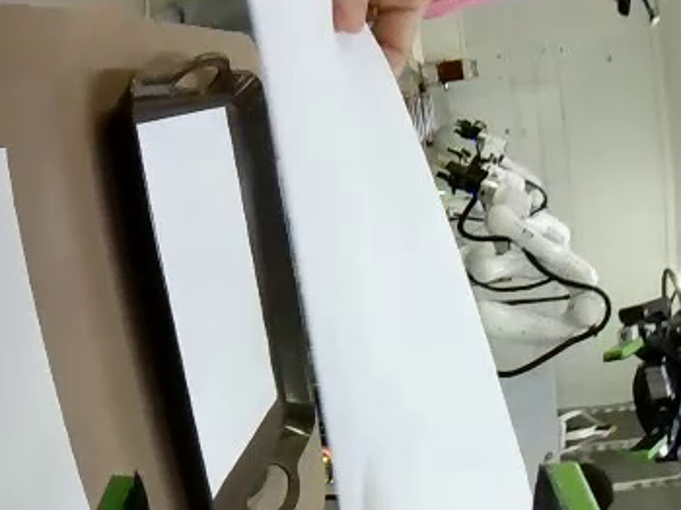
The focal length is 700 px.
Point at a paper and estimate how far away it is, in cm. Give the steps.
Position in the image: (185, 150)
Edge pixels: (180, 115), (241, 452)
Apparent size = √((241 − 180)² + (452 − 115)²) = 342 px
Physical size ≈ 30.0 cm
Distance from the camera = focal length × physical size ÷ apparent size = 700 × 30.0 ÷ 342 = 61.4 cm
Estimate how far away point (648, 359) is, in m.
0.596
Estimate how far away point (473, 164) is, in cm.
235.1
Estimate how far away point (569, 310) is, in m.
2.079
